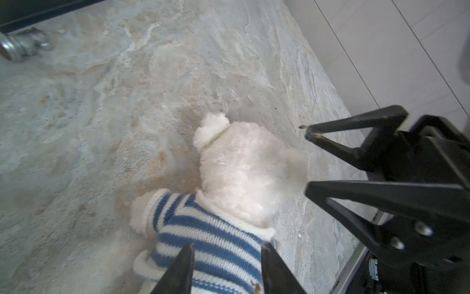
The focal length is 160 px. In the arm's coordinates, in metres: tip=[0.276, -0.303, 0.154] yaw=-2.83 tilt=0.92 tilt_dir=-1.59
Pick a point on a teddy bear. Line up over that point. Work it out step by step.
Teddy bear: at (253, 172)
Going straight down, the gripper lands at: (200, 244)
Error right in the image ~ 0.054 m
Error up in the image ~ 0.063 m
Image right, in the arm's axes = (cos(yaw), sin(yaw)) = (cos(-2.83), sin(-2.83)) = (-0.952, -0.307)
Image up, in the arm's axes = (-sin(yaw), cos(yaw)) = (0.307, -0.952)
Move = error right * image right + error up * image up = 0.054 * (-0.952, -0.307) + 0.063 * (0.307, -0.952) = (-0.032, -0.077) m
Goal = tip + move = (0.276, -0.303) + (-0.032, -0.077) = (0.244, -0.380) m
Distance to move = sqrt((-0.032)**2 + (-0.077)**2) = 0.083 m
Lined up already (within 0.02 m)? 0.083 >= 0.02, so no
